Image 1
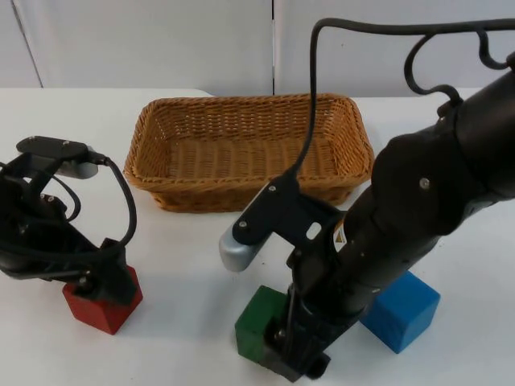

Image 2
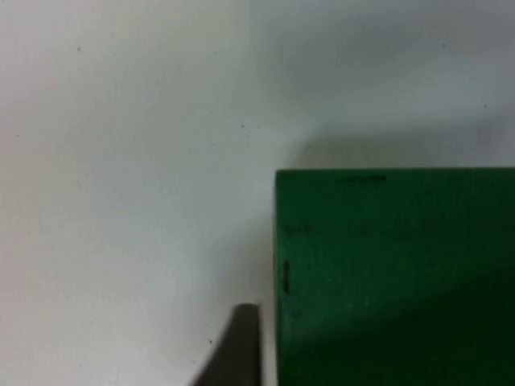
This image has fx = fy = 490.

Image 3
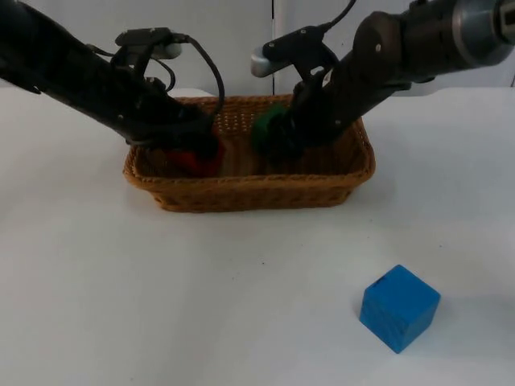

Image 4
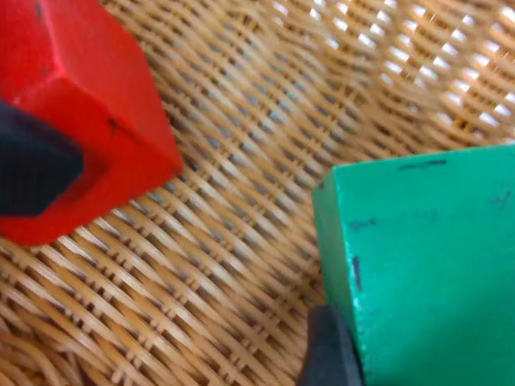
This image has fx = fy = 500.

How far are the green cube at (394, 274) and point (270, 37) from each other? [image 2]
81 mm
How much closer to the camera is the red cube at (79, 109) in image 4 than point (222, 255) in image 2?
44 mm
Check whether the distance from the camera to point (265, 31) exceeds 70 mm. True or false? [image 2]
true
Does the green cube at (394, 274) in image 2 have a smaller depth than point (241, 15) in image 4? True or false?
true
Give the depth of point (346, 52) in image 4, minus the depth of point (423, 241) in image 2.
84 mm
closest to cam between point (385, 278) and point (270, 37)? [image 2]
point (385, 278)
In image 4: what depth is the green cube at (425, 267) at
95 mm
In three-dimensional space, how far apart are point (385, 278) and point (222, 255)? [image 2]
56 mm
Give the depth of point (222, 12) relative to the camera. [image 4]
193 mm
